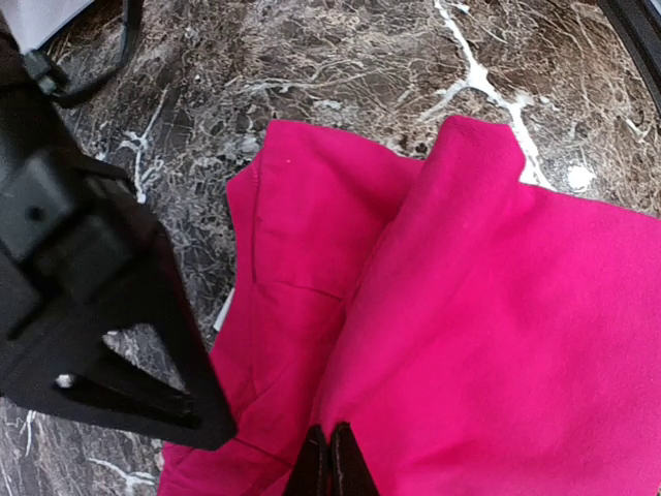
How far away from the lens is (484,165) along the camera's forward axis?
0.405ft

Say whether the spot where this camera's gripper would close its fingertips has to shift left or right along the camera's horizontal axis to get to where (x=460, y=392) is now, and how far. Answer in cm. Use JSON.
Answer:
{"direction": "right", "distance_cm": 5.3}

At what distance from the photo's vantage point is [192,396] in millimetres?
100

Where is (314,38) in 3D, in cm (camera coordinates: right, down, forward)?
(-0.4, -13.1, 19.4)

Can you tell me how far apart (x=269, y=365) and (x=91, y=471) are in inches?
7.74

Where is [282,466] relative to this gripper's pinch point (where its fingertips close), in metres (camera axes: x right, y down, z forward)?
(-0.020, 0.046, 0.049)

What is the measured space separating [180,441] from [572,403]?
6.13 inches

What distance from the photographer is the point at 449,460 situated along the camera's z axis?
4.75 inches

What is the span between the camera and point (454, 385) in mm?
128

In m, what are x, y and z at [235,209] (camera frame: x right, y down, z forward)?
(-0.043, -0.020, 0.174)

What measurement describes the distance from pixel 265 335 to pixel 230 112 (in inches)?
5.27

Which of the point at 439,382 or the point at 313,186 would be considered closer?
the point at 439,382

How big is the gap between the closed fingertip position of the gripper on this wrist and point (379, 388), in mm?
35

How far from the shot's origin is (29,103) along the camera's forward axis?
0.07 meters

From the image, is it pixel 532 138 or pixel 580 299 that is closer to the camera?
pixel 580 299

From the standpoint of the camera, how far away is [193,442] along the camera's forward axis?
107 millimetres

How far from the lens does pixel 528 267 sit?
0.429 ft

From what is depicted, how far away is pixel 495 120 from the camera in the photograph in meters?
0.16

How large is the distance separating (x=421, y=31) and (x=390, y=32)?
1.8 cm

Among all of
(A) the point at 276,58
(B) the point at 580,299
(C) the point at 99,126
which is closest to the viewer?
(B) the point at 580,299

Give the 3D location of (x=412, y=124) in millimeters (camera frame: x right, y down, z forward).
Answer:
(46, -63, 168)

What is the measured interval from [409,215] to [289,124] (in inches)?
3.29

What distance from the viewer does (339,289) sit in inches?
6.20

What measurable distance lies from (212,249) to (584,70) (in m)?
0.24

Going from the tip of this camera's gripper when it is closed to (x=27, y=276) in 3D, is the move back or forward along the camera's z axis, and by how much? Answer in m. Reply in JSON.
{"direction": "back", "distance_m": 0.043}

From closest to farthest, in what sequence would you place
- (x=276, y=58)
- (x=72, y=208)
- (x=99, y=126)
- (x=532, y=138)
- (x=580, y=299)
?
(x=72, y=208), (x=580, y=299), (x=532, y=138), (x=276, y=58), (x=99, y=126)

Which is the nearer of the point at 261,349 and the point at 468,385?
the point at 468,385
